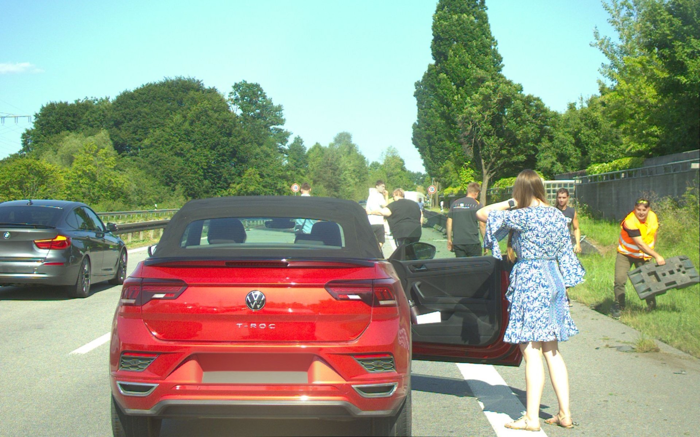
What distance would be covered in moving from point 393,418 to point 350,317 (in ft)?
1.99

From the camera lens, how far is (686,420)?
28.8 ft

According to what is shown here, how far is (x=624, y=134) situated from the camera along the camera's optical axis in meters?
46.2

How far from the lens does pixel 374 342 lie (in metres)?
6.87

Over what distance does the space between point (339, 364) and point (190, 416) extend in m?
0.89

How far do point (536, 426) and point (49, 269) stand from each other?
11176mm

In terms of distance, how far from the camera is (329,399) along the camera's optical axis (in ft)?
22.3

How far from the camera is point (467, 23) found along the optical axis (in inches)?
2506

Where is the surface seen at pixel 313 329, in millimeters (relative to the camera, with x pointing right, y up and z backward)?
(-189, -629, -6879)

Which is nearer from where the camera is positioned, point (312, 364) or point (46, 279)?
point (312, 364)

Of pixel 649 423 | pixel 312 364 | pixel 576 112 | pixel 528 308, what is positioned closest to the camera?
pixel 312 364

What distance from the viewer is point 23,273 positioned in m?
17.7

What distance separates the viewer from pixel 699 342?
513 inches

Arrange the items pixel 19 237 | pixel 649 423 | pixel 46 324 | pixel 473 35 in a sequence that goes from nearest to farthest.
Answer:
pixel 649 423 → pixel 46 324 → pixel 19 237 → pixel 473 35

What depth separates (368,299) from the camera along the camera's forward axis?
6.97 m

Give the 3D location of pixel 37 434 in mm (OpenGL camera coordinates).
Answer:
(-1990, -1409, -8025)

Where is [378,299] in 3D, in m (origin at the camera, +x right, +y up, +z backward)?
(0.17, -0.46, -6.79)

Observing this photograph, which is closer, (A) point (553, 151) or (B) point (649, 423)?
(B) point (649, 423)

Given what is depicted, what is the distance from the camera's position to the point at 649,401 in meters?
9.55

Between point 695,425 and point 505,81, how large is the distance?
47.4 meters

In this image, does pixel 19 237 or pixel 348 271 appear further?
pixel 19 237

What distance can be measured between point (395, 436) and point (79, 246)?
1178cm

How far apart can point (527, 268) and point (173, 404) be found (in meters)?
2.59
